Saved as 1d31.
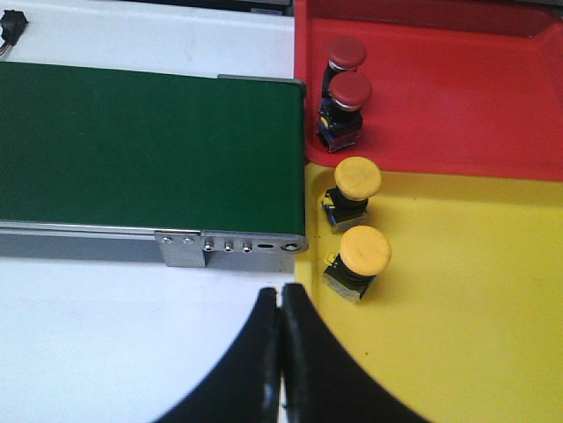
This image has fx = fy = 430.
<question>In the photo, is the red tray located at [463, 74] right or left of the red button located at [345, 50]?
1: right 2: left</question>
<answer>1</answer>
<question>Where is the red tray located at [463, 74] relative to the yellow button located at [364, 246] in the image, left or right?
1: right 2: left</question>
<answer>1</answer>
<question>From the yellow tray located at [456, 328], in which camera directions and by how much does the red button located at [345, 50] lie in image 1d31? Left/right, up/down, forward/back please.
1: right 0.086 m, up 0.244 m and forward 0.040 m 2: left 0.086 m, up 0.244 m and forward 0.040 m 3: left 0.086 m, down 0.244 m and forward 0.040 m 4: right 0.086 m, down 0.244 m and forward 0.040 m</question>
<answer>2</answer>
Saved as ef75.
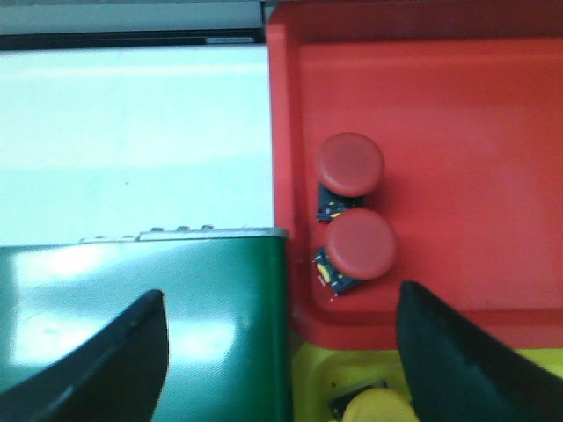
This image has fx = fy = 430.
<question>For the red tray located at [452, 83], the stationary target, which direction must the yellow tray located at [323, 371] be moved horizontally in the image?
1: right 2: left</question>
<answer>1</answer>
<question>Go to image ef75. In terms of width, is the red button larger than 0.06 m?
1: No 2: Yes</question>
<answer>1</answer>
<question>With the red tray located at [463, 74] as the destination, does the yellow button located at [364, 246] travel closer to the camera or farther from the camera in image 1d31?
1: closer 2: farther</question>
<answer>2</answer>
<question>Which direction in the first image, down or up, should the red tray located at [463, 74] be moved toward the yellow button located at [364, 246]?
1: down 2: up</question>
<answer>1</answer>
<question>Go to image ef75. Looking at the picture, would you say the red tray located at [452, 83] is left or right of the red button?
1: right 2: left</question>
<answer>1</answer>
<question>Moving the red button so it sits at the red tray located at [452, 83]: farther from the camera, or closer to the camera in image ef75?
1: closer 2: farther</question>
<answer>2</answer>
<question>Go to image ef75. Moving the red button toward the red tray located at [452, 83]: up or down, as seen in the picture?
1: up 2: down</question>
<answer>1</answer>
